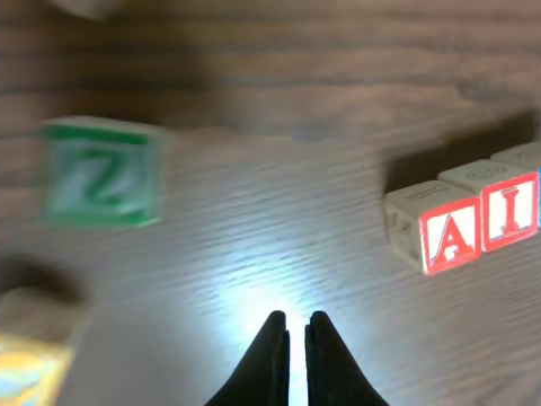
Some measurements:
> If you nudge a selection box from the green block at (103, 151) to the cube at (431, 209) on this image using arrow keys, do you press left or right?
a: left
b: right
b
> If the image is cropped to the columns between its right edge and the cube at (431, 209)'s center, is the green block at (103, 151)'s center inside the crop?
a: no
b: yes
a
